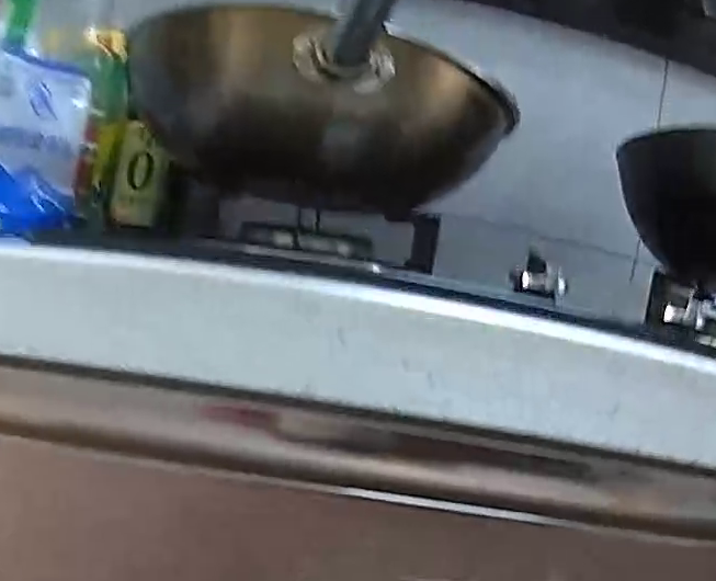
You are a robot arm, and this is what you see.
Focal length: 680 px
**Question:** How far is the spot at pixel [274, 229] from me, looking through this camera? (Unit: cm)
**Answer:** 57.0

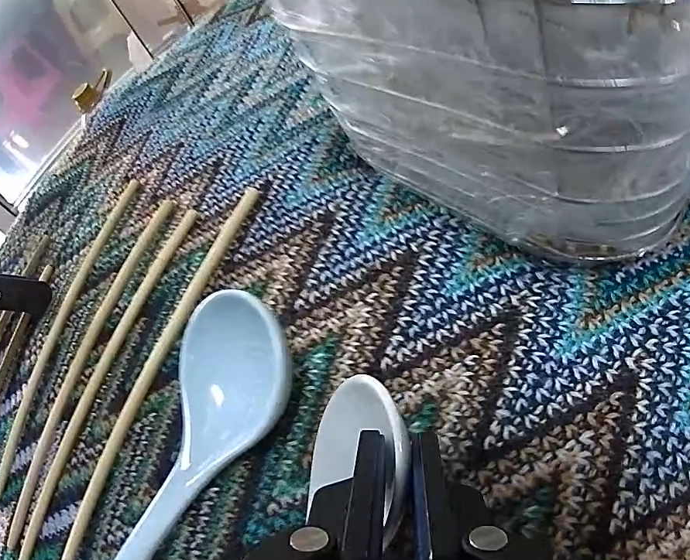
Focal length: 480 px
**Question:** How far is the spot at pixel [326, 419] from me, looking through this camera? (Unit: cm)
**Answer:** 13.7

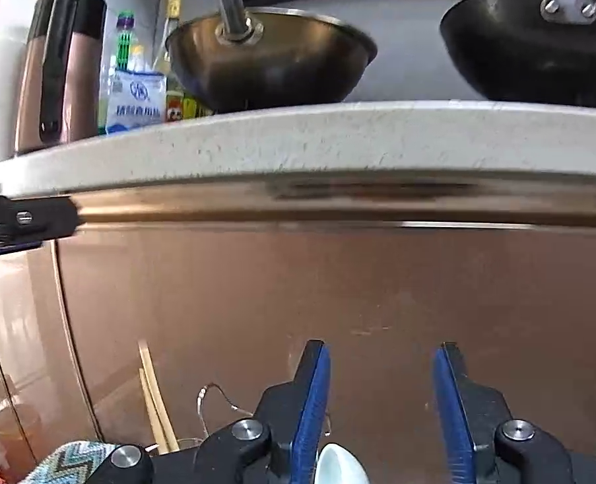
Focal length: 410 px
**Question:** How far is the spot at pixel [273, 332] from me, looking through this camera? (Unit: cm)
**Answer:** 32.5

